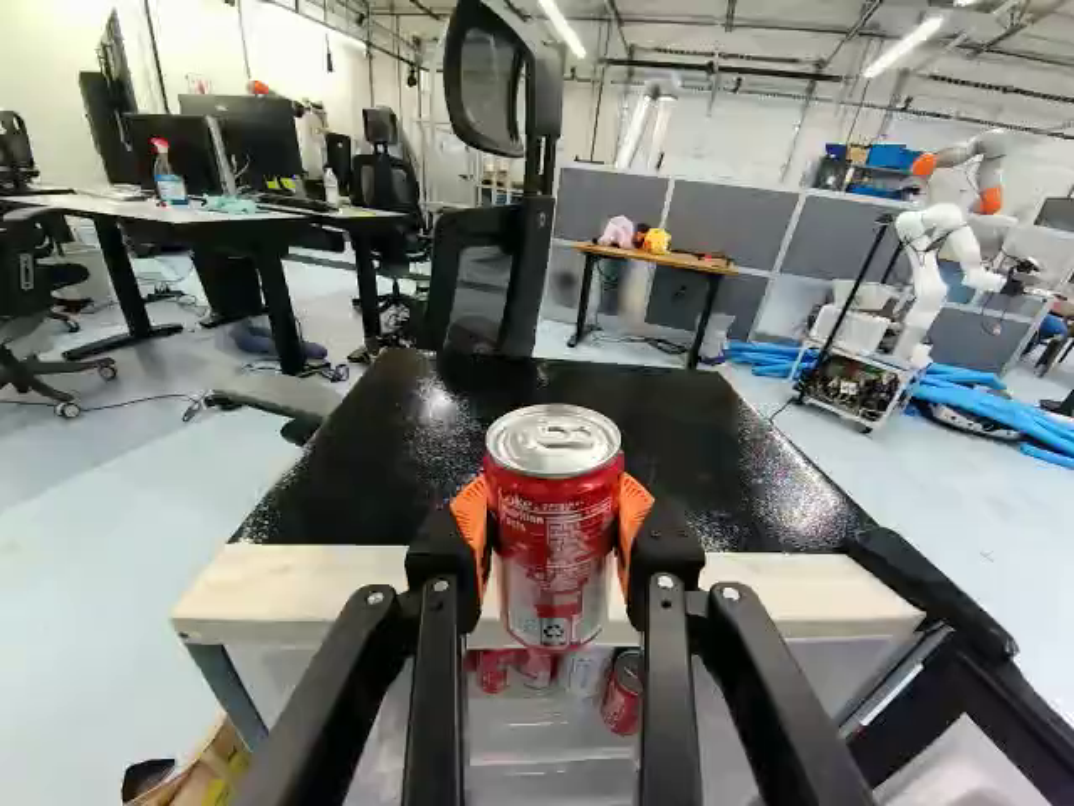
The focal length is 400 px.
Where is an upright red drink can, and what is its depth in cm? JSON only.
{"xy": [557, 506], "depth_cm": 14.5}
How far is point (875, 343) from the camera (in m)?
2.256
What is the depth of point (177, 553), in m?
1.125
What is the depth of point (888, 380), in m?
2.274
